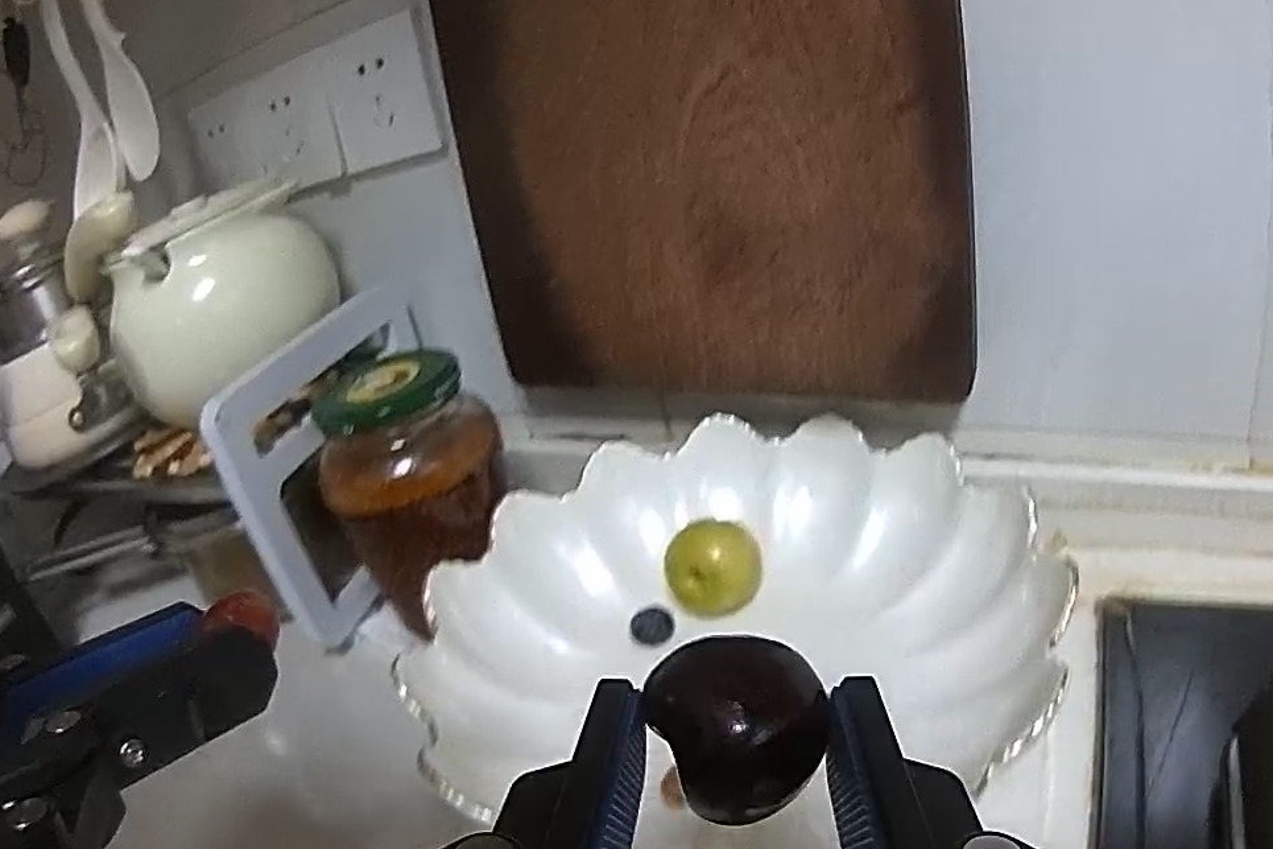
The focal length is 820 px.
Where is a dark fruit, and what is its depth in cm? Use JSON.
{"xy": [740, 708], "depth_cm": 11.3}
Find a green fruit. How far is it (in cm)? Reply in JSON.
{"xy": [711, 560], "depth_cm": 38.7}
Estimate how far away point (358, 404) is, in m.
0.370
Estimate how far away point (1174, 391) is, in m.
0.370
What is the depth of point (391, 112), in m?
0.424
